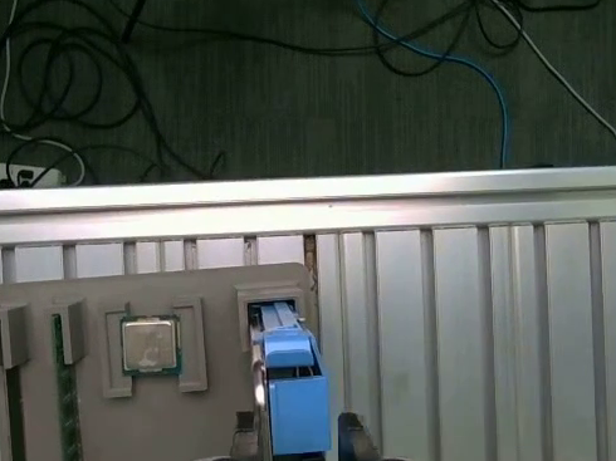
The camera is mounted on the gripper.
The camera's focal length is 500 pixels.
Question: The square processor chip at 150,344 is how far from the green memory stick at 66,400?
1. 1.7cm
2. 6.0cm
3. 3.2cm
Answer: 2. 6.0cm

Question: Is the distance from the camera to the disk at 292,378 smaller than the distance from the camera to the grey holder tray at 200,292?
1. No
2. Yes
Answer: 2. Yes

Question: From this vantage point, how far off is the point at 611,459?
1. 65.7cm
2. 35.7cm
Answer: 2. 35.7cm

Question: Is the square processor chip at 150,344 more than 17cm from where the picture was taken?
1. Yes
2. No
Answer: 1. Yes

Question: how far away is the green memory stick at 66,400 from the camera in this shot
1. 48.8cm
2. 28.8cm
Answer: 2. 28.8cm

